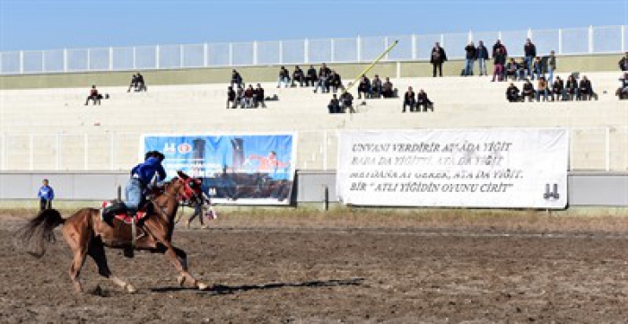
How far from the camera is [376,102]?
152 ft

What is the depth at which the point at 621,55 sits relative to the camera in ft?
156

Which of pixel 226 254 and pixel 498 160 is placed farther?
pixel 498 160

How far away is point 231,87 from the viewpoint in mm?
49562

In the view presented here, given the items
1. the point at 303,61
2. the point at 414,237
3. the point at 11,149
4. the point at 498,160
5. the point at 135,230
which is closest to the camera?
the point at 135,230

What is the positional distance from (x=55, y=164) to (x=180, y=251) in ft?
95.7

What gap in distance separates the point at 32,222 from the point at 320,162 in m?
23.4

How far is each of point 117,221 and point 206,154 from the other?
24.5 m

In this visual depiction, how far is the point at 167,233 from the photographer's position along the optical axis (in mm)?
17391

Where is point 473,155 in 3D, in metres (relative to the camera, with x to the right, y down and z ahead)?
(5.58, -0.22, 37.38)

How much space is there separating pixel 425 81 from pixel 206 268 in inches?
1127

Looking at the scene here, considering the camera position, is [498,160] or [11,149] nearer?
[498,160]

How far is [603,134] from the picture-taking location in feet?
120

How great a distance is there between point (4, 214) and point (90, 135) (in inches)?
208

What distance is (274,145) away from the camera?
134ft

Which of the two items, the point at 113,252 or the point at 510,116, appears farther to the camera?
the point at 510,116

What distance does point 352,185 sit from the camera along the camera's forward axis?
128ft

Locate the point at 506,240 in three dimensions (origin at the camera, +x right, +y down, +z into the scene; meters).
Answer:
(5.14, 2.09, 28.52)

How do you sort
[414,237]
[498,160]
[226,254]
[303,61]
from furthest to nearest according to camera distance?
[303,61] > [498,160] > [414,237] > [226,254]

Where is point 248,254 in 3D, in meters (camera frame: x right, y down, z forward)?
(-1.50, 2.13, 24.61)

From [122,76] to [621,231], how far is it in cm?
3400

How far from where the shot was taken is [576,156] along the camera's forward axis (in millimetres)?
36750

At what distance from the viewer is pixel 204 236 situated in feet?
101
